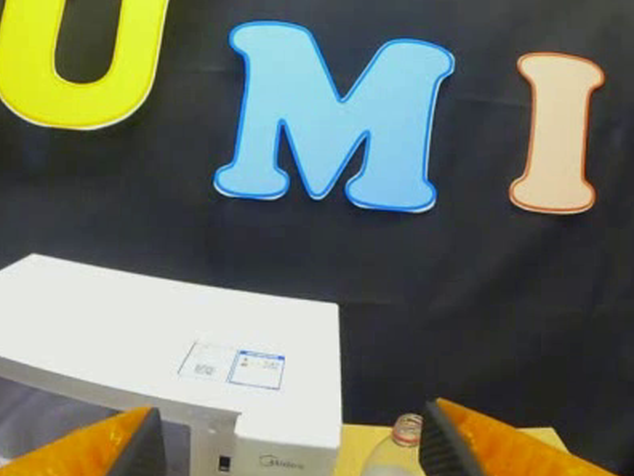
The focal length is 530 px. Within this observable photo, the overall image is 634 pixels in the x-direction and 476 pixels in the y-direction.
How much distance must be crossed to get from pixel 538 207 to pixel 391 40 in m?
0.385

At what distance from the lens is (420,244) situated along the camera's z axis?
31.21 inches

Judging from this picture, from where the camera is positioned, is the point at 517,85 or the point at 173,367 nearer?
the point at 173,367

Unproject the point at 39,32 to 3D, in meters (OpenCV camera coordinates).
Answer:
(-0.444, -0.367, 0.673)

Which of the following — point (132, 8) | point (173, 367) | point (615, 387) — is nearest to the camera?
point (173, 367)

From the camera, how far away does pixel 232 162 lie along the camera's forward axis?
0.751 meters

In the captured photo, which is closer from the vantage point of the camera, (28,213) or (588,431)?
(28,213)

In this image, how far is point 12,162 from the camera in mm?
724

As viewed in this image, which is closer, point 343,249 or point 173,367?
point 173,367

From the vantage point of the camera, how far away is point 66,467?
10.2 centimetres

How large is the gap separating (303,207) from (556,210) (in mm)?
421

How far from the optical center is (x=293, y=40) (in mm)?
716

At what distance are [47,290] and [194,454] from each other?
256mm

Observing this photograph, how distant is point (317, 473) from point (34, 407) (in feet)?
1.034

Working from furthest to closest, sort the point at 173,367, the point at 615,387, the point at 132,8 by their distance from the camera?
the point at 615,387, the point at 132,8, the point at 173,367

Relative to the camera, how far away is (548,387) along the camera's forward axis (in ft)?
2.770

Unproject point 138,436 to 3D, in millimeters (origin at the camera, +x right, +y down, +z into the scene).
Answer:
(-48, 62, 125)

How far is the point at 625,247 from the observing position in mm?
800

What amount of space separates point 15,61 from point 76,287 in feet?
1.578

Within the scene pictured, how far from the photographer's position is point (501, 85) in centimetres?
75.0

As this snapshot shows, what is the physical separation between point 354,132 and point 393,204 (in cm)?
13.8

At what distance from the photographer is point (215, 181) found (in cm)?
75.6

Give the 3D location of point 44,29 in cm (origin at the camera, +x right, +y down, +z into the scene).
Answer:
(-43.6, -37.2, 67.3)
